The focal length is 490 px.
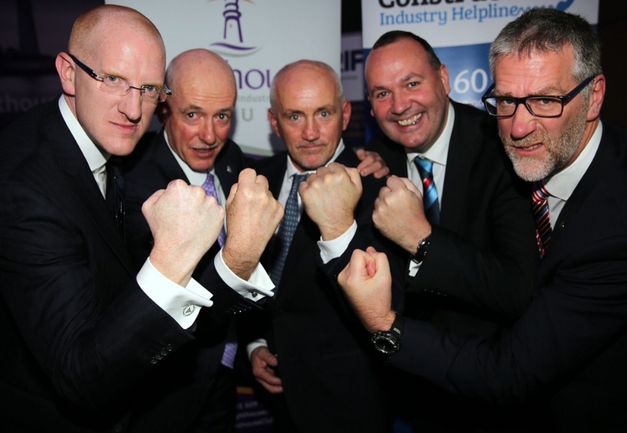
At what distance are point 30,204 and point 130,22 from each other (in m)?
0.77

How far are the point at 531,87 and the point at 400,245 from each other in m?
0.79

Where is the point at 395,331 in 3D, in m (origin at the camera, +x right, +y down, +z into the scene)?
(0.31, 0.43, 1.83)

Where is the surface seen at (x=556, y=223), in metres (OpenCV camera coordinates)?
(0.92, 0.03, 1.83)

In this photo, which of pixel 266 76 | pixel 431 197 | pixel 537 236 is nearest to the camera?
pixel 537 236

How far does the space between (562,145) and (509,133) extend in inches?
7.9

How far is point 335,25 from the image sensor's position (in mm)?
3670

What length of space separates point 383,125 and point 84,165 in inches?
64.2

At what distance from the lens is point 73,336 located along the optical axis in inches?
57.2

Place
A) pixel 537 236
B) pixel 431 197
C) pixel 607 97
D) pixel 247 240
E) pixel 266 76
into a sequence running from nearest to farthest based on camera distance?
pixel 247 240 → pixel 537 236 → pixel 431 197 → pixel 266 76 → pixel 607 97

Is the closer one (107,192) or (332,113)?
(107,192)

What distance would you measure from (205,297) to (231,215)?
0.30m

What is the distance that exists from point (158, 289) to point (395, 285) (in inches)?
39.7

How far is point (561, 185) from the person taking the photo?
6.39 feet

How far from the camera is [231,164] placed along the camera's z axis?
9.30ft

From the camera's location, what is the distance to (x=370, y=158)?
262cm

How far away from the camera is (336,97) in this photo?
103 inches

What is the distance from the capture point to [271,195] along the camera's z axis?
1.69 metres

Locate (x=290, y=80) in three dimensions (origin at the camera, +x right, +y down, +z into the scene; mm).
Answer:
(-120, -721, 2583)

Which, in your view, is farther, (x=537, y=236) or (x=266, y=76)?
(x=266, y=76)

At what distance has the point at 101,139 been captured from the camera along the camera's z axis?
6.07 ft

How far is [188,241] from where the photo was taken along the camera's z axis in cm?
147

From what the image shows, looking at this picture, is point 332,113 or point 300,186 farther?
point 332,113
